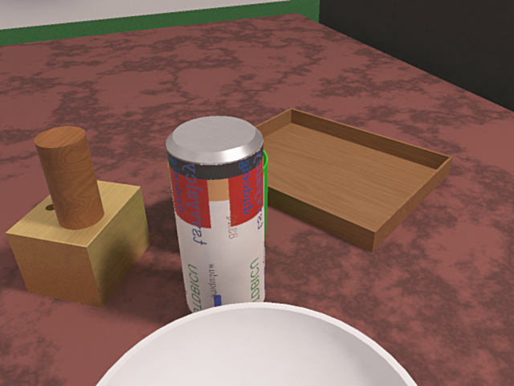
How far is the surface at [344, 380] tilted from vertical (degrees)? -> 35 degrees
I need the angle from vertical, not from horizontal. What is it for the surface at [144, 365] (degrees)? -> 22 degrees
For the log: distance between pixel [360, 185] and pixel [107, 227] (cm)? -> 24 cm
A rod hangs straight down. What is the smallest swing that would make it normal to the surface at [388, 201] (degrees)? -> 0 degrees
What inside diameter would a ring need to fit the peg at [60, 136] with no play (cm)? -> 3 cm
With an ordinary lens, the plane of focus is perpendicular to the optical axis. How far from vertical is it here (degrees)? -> 33 degrees
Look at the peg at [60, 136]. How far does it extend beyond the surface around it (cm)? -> 6 cm
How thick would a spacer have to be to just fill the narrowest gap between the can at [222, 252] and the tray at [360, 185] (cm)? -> 9 cm
